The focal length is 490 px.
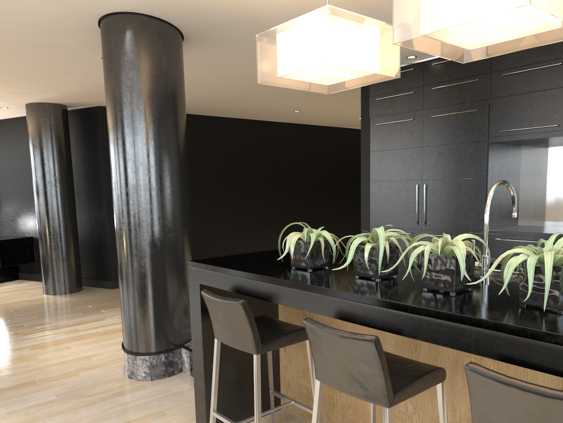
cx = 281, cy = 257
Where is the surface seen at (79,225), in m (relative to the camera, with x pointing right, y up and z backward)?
(-3.19, 0.51, -7.65)

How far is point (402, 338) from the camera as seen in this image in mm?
2437

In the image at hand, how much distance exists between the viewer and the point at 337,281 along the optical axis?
2114 mm

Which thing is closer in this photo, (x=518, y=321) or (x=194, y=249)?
(x=518, y=321)

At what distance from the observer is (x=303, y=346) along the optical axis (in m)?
3.02

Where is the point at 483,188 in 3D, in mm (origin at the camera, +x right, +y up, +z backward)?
(1930, 667, -4636)

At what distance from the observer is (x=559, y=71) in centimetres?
403

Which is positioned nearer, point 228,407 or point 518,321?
point 518,321

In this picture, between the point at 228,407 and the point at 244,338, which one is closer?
the point at 244,338

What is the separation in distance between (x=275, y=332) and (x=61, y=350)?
298 cm

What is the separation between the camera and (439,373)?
1.95 m

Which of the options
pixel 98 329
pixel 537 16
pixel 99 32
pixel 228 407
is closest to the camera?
pixel 537 16

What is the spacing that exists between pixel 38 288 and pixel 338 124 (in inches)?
251

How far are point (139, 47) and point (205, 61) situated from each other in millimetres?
1401

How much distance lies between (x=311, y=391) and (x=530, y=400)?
6.10 ft

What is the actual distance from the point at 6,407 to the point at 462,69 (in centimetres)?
482

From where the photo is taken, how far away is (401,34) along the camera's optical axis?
193 centimetres

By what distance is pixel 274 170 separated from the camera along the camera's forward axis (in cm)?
934

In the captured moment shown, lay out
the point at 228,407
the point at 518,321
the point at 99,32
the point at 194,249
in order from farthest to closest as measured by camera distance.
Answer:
the point at 194,249, the point at 99,32, the point at 228,407, the point at 518,321

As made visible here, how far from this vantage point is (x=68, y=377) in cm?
394

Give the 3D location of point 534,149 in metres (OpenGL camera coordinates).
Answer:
(2.55, 1.09, -4.90)

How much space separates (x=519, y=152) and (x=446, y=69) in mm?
1134

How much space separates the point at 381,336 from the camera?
2.54 meters
